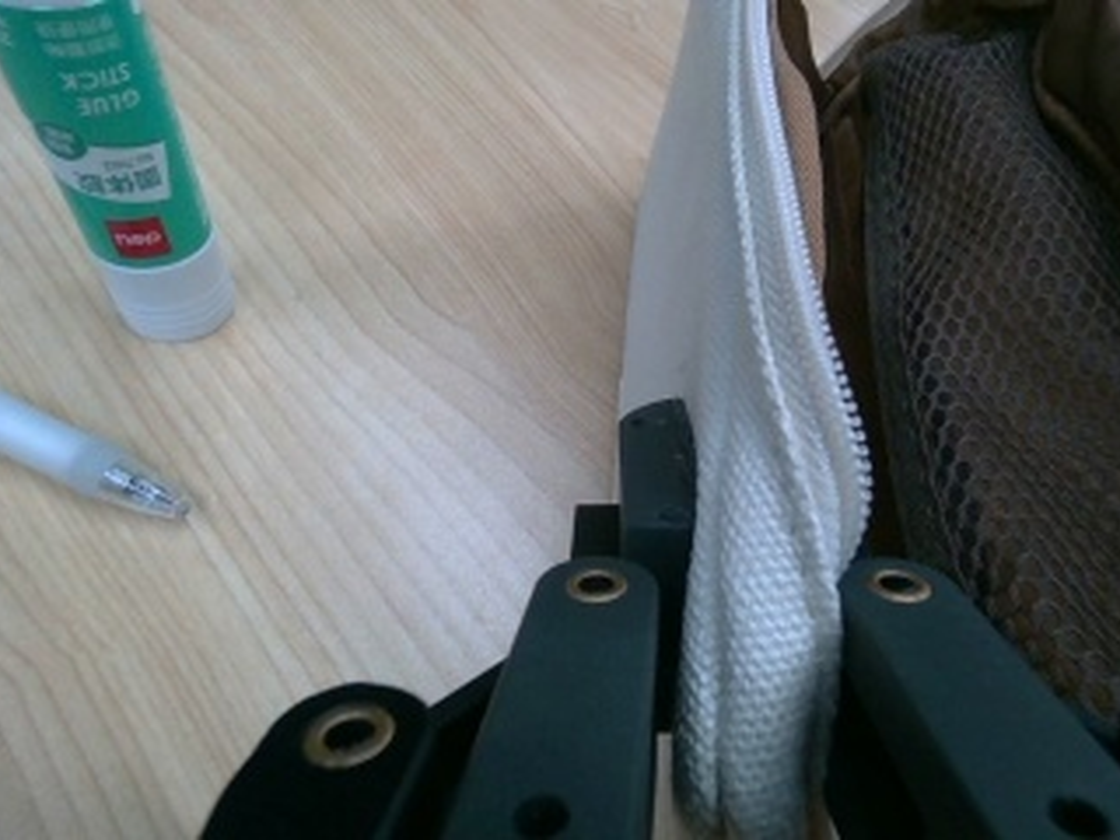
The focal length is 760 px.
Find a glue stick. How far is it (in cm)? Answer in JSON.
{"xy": [71, 43], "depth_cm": 12.5}
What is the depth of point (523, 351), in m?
0.204
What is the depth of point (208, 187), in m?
0.214
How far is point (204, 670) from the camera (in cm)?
14.4
